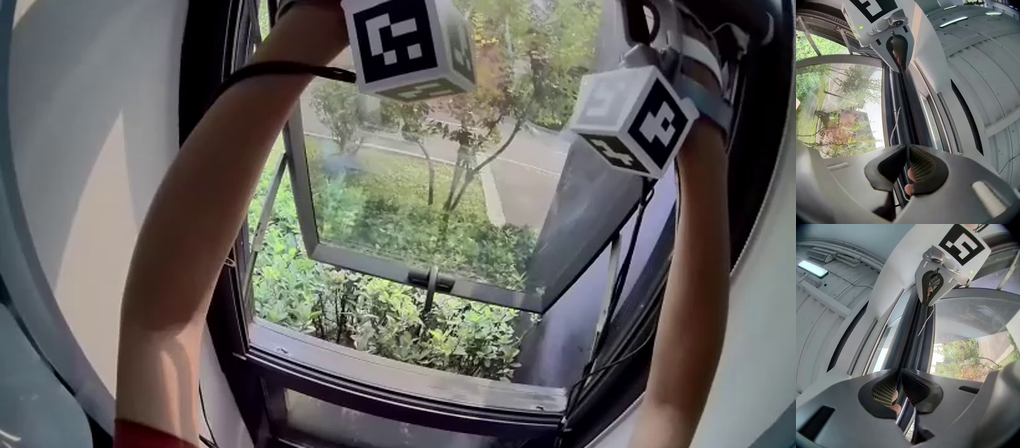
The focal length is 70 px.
Q: Verify: the point at (850, 290) has smaller depth from the camera than the point at (898, 287).
A: no
Q: From the camera, how far is the thin dark screen bar located at (916, 336)?
A: 0.174 m
Q: Tell me if the point at (912, 357) is nearer to the camera than 0.08 m.
A: no
Q: Calculate the distance from the thin dark screen bar located at (916, 336) to the point at (850, 290).
A: 1.543 m
Q: Calculate the distance from the point at (894, 358) to the point at (898, 287).
A: 0.478 m
